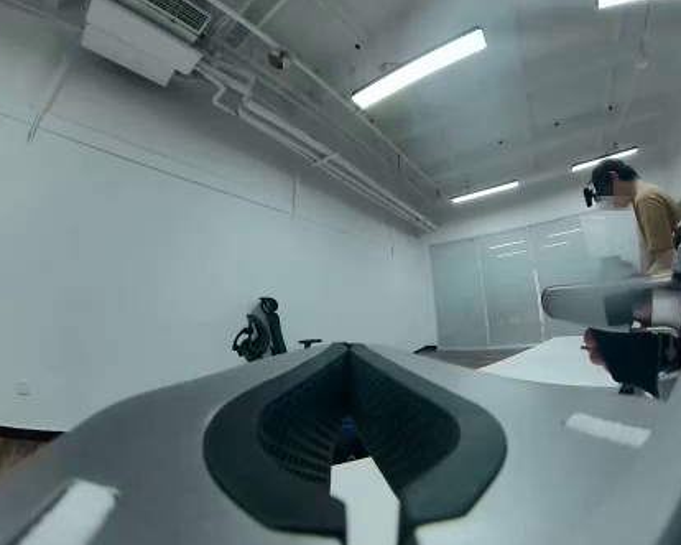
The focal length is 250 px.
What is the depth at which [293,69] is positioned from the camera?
14.239ft

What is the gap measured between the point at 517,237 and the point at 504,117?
467.8 cm

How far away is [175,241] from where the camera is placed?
3.666 m

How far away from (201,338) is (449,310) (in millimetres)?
9312

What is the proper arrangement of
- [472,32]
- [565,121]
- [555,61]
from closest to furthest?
[472,32]
[555,61]
[565,121]

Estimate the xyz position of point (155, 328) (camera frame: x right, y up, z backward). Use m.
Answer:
(-2.786, -0.923, -3.340)

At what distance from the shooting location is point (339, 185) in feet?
23.502

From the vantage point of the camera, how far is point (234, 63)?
127.58 inches

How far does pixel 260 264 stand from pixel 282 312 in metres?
1.088

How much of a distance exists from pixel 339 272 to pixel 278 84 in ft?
15.723

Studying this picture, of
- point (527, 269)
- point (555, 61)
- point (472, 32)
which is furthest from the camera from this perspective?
point (527, 269)

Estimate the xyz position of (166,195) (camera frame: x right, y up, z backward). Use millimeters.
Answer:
(-2919, 1200, -3567)

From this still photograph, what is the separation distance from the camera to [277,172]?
5414 millimetres

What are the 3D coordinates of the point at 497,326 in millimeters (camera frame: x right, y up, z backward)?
(6068, -2284, -8785)

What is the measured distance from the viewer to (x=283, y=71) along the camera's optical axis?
4.374 m

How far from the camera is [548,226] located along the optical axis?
24.746ft

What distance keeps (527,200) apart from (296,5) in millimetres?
9882

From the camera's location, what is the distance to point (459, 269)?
9.879 m

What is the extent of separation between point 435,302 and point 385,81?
9.264 metres

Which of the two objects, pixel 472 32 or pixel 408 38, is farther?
pixel 408 38

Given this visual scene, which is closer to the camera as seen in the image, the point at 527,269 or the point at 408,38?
the point at 408,38

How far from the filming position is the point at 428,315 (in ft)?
35.662
